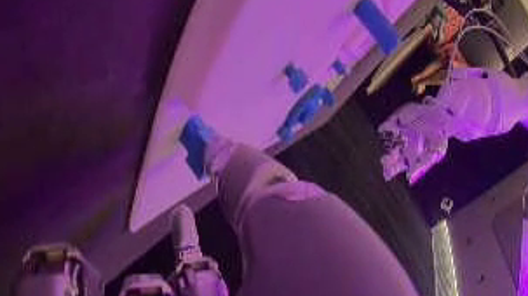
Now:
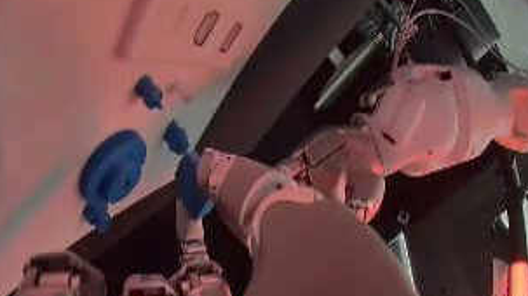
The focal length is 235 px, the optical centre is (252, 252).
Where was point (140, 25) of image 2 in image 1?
[358, 37]
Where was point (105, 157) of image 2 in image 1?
[313, 95]
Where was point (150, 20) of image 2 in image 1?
[361, 36]
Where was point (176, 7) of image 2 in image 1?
[368, 32]
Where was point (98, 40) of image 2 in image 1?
[345, 39]
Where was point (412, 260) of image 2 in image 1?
[453, 245]
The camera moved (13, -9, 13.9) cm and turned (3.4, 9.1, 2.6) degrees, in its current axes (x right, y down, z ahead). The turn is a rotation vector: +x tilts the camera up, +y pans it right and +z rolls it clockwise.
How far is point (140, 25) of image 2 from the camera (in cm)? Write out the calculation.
In image 1: (358, 37)
Lens distortion: too large to triangulate
Depth by eye ≈ 8.8 cm
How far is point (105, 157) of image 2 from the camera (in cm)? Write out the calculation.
In image 1: (313, 95)
Lens distortion: too large to triangulate
Depth by eye ≈ 14.1 cm
